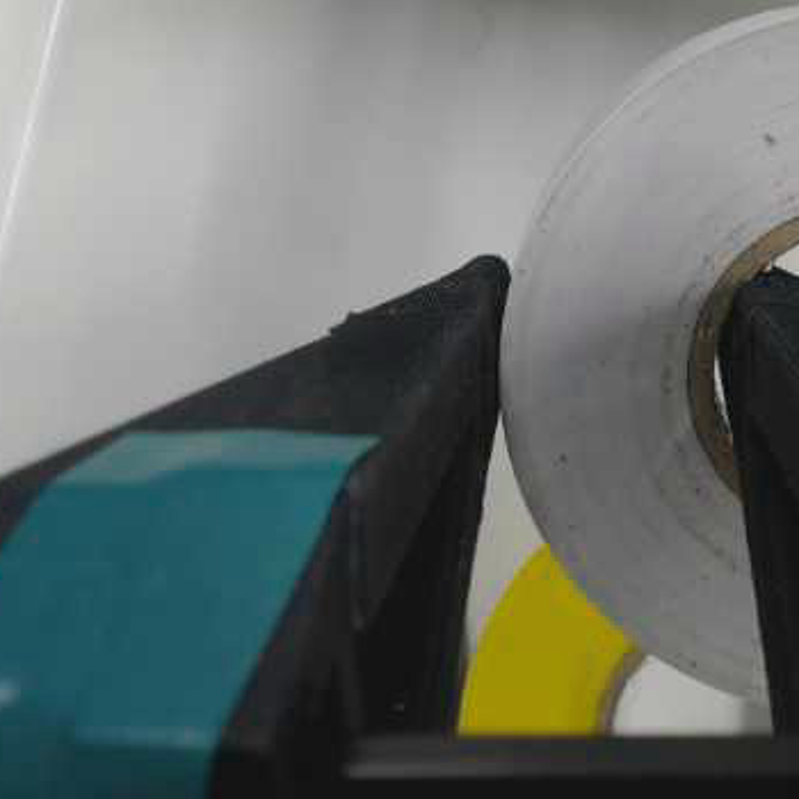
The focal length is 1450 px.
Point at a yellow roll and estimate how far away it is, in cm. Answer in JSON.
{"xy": [553, 663], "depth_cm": 19.5}
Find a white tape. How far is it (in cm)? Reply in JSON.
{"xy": [797, 113], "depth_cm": 12.8}
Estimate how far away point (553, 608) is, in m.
0.196
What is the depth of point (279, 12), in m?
0.244
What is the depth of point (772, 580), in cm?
12.3
